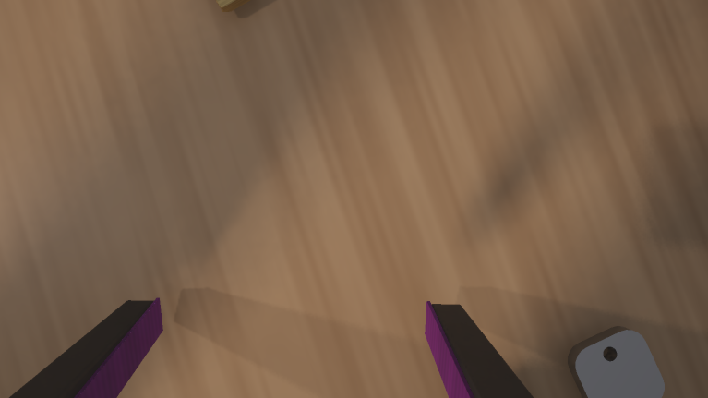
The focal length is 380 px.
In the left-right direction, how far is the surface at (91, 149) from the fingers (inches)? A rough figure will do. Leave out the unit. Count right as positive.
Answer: -2
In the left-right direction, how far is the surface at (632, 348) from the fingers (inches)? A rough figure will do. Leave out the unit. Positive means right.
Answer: +4
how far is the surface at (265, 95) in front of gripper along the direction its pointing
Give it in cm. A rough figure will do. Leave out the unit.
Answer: 3
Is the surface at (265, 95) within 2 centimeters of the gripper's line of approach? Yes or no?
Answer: No
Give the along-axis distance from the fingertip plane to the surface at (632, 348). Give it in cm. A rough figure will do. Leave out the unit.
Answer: 1
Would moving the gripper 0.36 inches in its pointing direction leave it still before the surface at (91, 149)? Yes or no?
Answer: Yes
